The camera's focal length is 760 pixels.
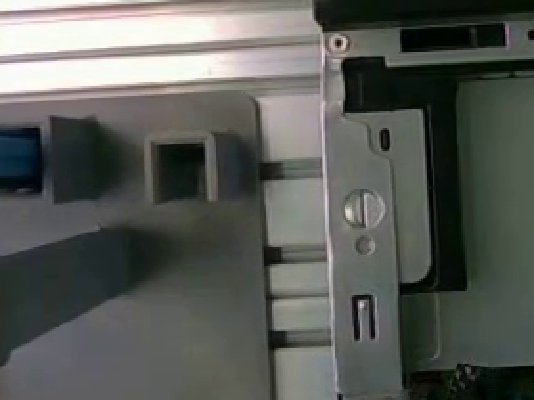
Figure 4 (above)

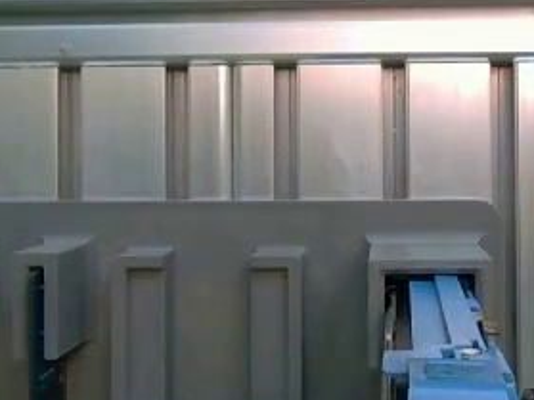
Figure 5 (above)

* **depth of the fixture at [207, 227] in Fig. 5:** 27.6 cm.
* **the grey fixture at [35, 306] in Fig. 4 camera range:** 27.6 cm.
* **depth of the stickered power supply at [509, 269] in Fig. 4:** 19.4 cm.
